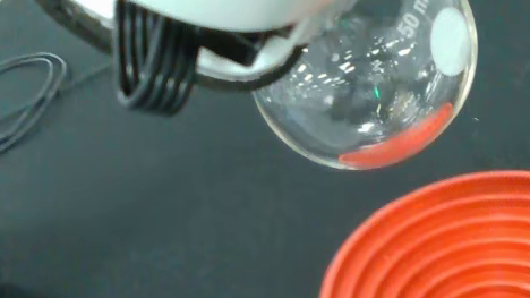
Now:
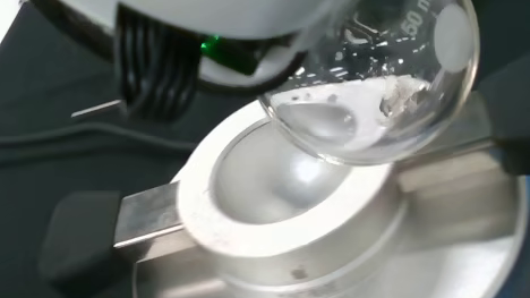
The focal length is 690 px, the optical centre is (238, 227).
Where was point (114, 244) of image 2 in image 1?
out of view
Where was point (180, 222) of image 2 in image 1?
out of view
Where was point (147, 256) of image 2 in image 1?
out of view
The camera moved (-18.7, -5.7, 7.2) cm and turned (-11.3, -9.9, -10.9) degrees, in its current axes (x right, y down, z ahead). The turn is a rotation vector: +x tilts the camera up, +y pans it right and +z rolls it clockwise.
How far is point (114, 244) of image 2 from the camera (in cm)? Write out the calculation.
Same point in image 1: out of view, so can't triangulate
Estimated depth ~ 24.6 cm
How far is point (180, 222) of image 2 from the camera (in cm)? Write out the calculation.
Same point in image 1: out of view, so can't triangulate
Estimated depth ~ 23.8 cm
